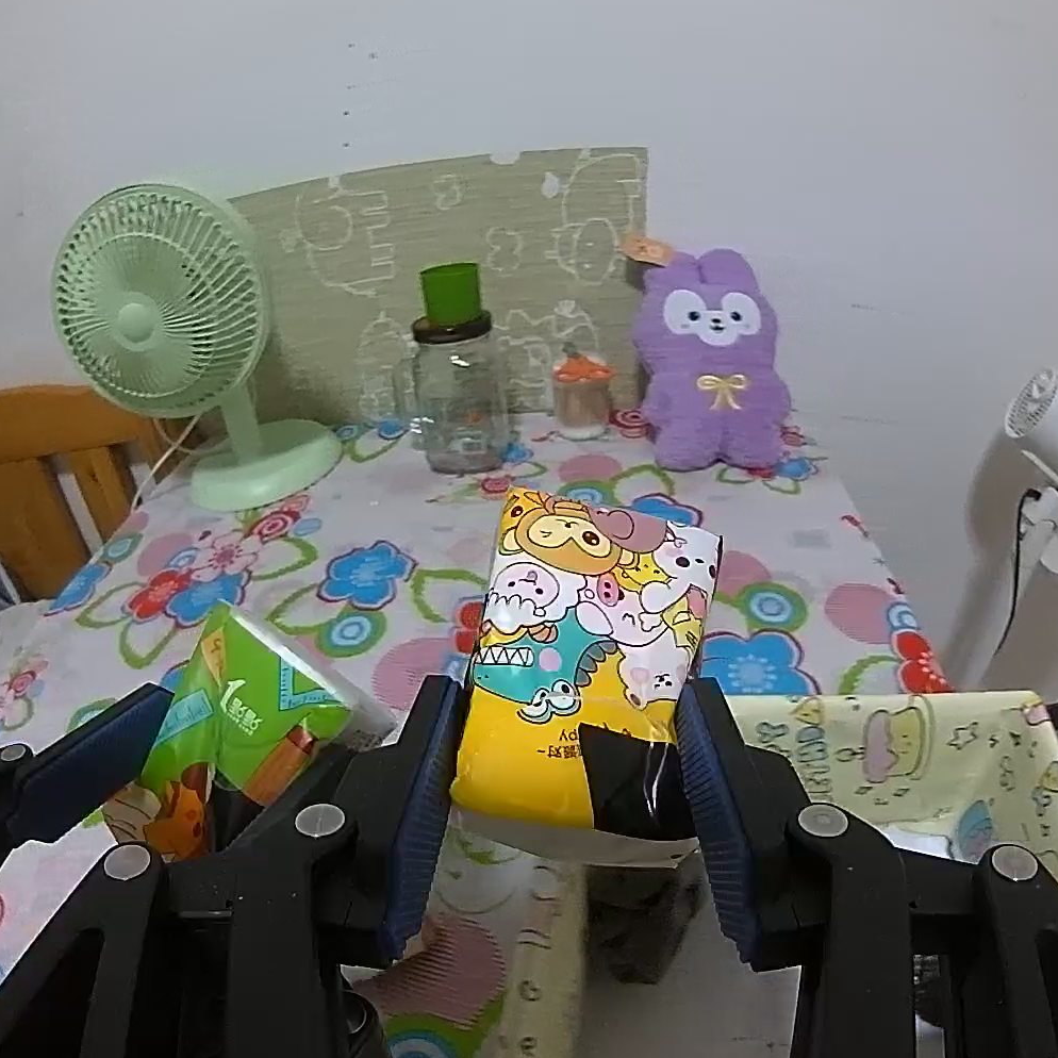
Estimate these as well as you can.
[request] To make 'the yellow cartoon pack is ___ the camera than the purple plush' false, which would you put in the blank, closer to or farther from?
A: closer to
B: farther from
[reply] B
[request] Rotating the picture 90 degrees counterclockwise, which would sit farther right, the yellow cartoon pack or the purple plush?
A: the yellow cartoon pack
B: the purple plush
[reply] A
